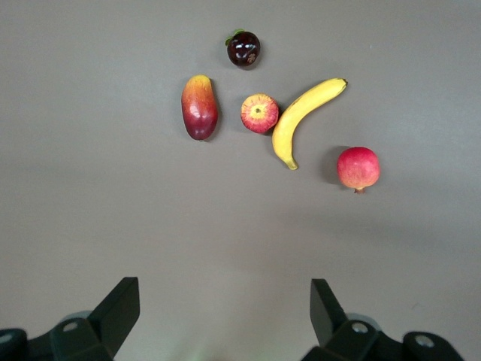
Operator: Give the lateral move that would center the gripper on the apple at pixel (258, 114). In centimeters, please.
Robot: I'd say 3.8 cm to the right.
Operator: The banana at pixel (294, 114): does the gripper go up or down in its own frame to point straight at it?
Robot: For pointing at the banana at pixel (294, 114), the required vertical shift in the tool frame is up.
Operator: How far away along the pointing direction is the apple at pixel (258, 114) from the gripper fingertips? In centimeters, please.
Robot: Looks like 37.4 cm.
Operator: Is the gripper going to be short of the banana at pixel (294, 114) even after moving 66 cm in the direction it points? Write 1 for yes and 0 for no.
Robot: 0
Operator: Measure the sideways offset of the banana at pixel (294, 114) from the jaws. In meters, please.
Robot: 0.105 m to the right to line up with the banana at pixel (294, 114).
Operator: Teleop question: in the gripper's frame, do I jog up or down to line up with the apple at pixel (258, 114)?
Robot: For pointing at the apple at pixel (258, 114), the required vertical shift in gripper coordinates is up.
